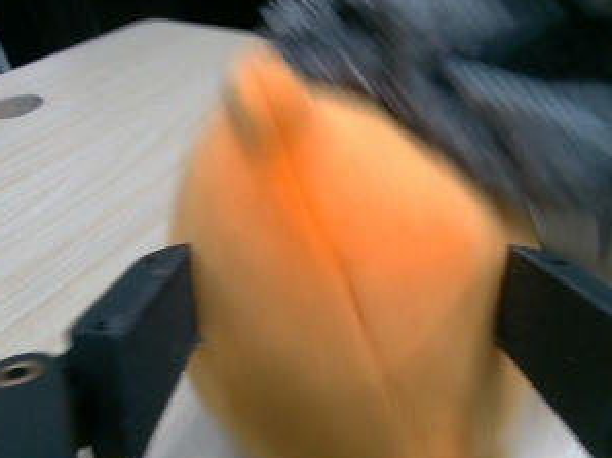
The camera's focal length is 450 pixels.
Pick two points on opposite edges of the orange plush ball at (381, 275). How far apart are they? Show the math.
Actual size ≈ 6.4 cm
Edges: (193, 262), (498, 284)
Apparent size = √((498 − 193)² + (284 − 262)²) = 306 px
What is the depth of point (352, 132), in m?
0.090
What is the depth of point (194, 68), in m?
0.439
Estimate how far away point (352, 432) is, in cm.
8.2
